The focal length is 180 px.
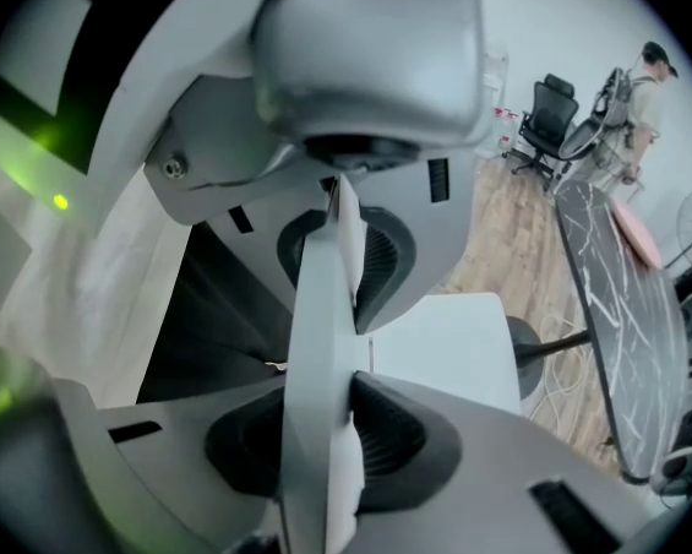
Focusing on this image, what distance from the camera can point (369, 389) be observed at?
65 mm

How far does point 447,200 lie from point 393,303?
64 millimetres

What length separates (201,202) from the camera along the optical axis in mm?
81

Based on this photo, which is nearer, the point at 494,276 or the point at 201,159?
the point at 201,159

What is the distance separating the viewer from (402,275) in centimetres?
9.9

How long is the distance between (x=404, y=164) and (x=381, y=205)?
27 millimetres

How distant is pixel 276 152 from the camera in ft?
0.271

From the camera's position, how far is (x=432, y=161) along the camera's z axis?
85 millimetres

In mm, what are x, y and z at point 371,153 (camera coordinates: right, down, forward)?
(13, -62, 84)

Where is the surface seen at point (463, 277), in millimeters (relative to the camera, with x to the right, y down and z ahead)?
(663, -1, 953)

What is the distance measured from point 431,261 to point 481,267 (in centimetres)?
115.8

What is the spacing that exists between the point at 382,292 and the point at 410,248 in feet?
0.097

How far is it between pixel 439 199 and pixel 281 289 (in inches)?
3.99

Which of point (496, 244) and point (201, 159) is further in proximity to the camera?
point (496, 244)

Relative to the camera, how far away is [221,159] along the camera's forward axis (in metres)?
0.081

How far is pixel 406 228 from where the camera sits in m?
0.087

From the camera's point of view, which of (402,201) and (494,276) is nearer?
(402,201)

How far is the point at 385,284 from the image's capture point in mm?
103

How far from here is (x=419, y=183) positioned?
0.279 feet

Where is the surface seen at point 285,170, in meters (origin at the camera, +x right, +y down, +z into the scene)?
(-0.030, -0.054, 0.083)

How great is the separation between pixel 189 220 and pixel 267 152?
0.188 ft
